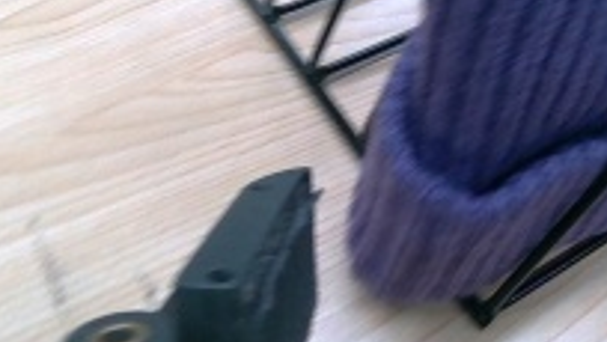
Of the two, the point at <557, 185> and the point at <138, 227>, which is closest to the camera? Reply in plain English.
The point at <557, 185>, it seems.
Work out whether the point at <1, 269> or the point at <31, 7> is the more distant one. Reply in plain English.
That would be the point at <31, 7>.
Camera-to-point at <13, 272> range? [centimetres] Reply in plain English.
18.9 cm, roughly.
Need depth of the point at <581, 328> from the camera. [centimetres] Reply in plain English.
It's about 16.4 cm away.
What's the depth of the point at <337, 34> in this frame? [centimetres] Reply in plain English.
It's roughly 22.6 cm from the lens.
